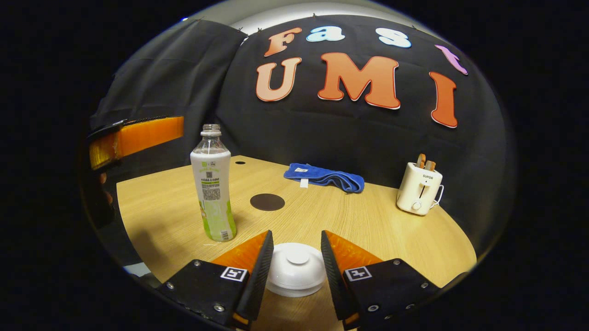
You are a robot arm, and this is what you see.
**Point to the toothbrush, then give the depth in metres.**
This image doesn't seem to have a toothbrush in it.

**how far away is the surface at x=242, y=199 from the camera in this shot
Report lengths in metres.**
approximately 0.386 m

**Give me the range from the camera to the surface at x=203, y=214. Report lengths in metres.**
approximately 0.184 m

**I wonder if the white toaster is further away from the camera than the surface at x=291, y=71. True or false?**
false

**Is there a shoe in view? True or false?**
false

